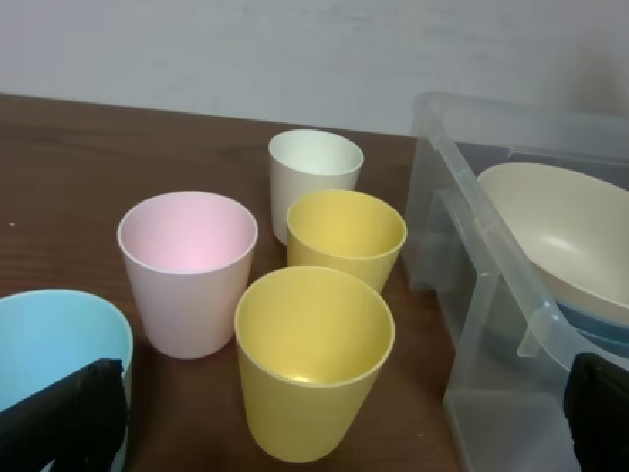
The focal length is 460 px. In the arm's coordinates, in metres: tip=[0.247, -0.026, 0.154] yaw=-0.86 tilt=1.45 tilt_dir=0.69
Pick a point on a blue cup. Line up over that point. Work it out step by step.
Blue cup: pixel (31, 336)
Going straight down, the gripper lands: below the image
Offset right in the image ≈ -0.122 m
Offset up in the image ≈ 0.084 m
Image right, in the arm's axes = (cos(yaw), sin(yaw)) = (cos(-0.86), sin(-0.86)) = (0.652, -0.758)
Image up, in the arm's axes = (-sin(yaw), cos(yaw)) = (0.758, 0.652)
Move = offset right × image right + offset up × image up = -0.122 × (0.652, -0.758) + 0.084 × (0.758, 0.652) = (-0.016, 0.147) m
Target = tip + move = (0.247, -0.026) + (-0.016, 0.147) = (0.231, 0.121) m
Distance to move = √((-0.016)² + 0.147²) = 0.148 m
Lined up to begin with (within 0.02 m)? 0.148 ≥ 0.02, so no
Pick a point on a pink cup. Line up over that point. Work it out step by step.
Pink cup: pixel (186, 232)
Going straight down, the gripper lands: below the image
Offset right in the image ≈ -0.077 m
Offset up in the image ≈ 0.180 m
Image right, in the arm's axes = (cos(yaw), sin(yaw)) = (cos(-0.86), sin(-0.86)) = (0.652, -0.758)
Image up, in the arm's axes = (-sin(yaw), cos(yaw)) = (0.758, 0.652)
Move = offset right × image right + offset up × image up = -0.077 × (0.652, -0.758) + 0.180 × (0.758, 0.652) = (0.086, 0.176) m
Target = tip + move = (0.247, -0.026) + (0.086, 0.176) = (0.333, 0.150) m
Distance to move = √(0.086² + 0.176²) = 0.196 m
Lined up to begin with (within 0.02 m)? 0.196 ≥ 0.02, so no
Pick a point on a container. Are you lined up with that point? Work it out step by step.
Container: pixel (518, 343)
Going straight down, the gripper lands: below the image
Offset right in the image ≈ 0.091 m
Offset up in the image ≈ 0.075 m
Image right, in the arm's axes = (cos(yaw), sin(yaw)) = (cos(-0.86), sin(-0.86)) = (0.652, -0.758)
Image up, in the arm's axes = (-sin(yaw), cos(yaw)) = (0.758, 0.652)
Move = offset right × image right + offset up × image up = 0.091 × (0.652, -0.758) + 0.075 × (0.758, 0.652) = (0.116, -0.020) m
Target = tip + move = (0.247, -0.026) + (0.116, -0.020) = (0.363, -0.046) m
Distance to move = √(0.116² + (-0.020)²) = 0.118 m
Lined up (within 0.02 m)? 0.118 ≥ 0.02, so no
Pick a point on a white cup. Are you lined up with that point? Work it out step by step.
White cup: pixel (315, 158)
Going straight down, the gripper lands: below the image
Offset right in the image ≈ -0.001 m
Offset up in the image ≈ 0.293 m
Image right, in the arm's axes = (cos(yaw), sin(yaw)) = (cos(-0.86), sin(-0.86)) = (0.652, -0.758)
Image up, in the arm's axes = (-sin(yaw), cos(yaw)) = (0.758, 0.652)
Move = offset right × image right + offset up × image up = -0.001 × (0.652, -0.758) + 0.293 × (0.758, 0.652) = (0.221, 0.192) m
Target = tip + move = (0.247, -0.026) + (0.221, 0.192) = (0.468, 0.166) m
Distance to move = √(0.221² + 0.192²) = 0.293 m
Lined up (within 0.02 m)? 0.293 ≥ 0.02, so no
